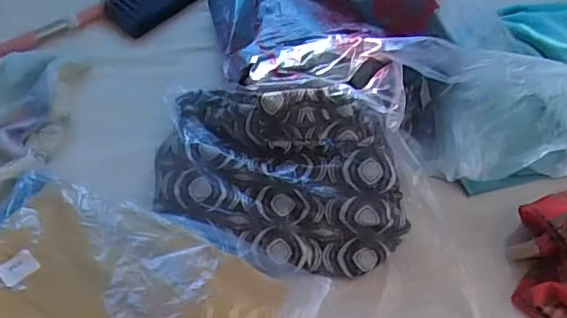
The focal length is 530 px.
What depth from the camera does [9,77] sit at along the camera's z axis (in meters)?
0.724

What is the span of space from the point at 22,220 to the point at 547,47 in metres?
0.637

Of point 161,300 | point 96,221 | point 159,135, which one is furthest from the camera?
point 159,135

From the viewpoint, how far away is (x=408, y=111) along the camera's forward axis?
0.630 meters

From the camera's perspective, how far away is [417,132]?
631 mm

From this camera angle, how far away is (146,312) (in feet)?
1.621

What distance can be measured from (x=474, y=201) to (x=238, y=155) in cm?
29.5

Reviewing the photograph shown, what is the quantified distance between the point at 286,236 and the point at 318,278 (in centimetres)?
5.8

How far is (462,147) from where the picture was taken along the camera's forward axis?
1.987ft

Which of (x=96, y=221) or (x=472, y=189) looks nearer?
(x=96, y=221)

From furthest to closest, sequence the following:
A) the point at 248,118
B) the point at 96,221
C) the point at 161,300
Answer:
the point at 248,118 > the point at 96,221 > the point at 161,300

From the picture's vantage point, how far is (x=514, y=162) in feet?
1.986

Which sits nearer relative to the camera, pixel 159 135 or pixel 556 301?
pixel 556 301

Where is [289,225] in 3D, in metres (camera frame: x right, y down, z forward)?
(0.007, 0.074, 0.597)

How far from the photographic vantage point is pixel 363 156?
23.50 inches

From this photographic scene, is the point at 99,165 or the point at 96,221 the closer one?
the point at 96,221

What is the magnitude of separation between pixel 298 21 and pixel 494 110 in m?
0.289

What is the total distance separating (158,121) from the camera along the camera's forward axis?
2.356ft

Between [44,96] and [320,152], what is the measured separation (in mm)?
376

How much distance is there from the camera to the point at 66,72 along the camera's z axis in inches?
29.03

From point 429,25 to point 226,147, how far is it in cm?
29.2

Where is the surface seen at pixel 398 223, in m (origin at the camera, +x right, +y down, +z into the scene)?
(0.127, 0.071, 0.591)

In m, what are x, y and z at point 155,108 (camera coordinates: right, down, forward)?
(-0.176, -0.069, 0.729)
